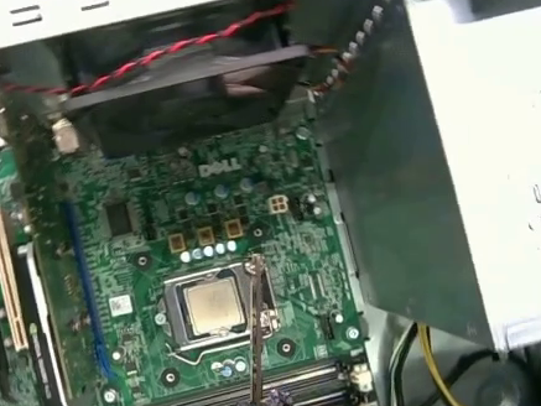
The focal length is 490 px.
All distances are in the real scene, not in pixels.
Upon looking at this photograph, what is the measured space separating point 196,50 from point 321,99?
155 millimetres

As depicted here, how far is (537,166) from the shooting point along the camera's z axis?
187mm

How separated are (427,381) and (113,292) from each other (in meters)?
0.215

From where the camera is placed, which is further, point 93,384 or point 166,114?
point 93,384

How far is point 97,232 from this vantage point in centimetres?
30.2

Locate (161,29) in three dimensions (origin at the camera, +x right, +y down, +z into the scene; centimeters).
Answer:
(-3.7, -5.9, 16.8)

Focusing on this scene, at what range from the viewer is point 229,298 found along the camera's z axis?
30.3 centimetres

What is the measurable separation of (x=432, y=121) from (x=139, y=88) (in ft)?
0.351

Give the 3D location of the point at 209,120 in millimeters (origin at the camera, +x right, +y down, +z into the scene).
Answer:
(-30, -40, 242)

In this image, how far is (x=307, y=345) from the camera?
31.1 centimetres

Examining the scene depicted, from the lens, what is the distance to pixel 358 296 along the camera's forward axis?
327 millimetres

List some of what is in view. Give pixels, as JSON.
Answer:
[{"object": "ram", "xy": [256, 329]}]

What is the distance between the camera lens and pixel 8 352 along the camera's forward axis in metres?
0.285

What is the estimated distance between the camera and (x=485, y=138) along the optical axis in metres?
0.186

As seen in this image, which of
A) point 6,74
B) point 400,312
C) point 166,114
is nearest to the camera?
point 6,74

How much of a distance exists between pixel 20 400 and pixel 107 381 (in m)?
0.055

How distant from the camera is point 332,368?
1.012 feet

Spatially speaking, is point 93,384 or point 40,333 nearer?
point 40,333
